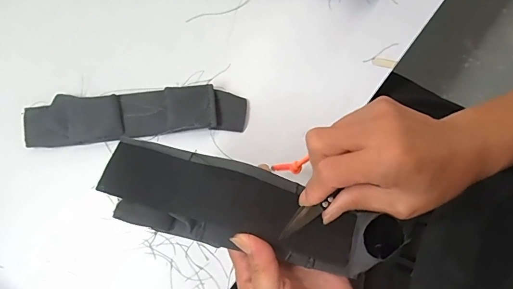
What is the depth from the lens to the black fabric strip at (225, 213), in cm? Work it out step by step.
Edges: (101, 176), (353, 233)
Real size across the line of sight ≈ 17.5 cm
Size in pixels = √((353 - 101)² + (233 - 176)²) = 258 px
Focal length ≈ 380 px
Depth = focal length · real size / size in pixels = 380 · 17.5 / 258 = 25.8 cm
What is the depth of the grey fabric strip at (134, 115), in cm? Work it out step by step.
Edges: (23, 122), (247, 108)
Real size across the line of sight ≈ 23.5 cm
Size in pixels = √((247 - 23)² + (122 - 108)²) = 224 px
Depth = focal length · real size / size in pixels = 380 · 23.5 / 224 = 39.9 cm
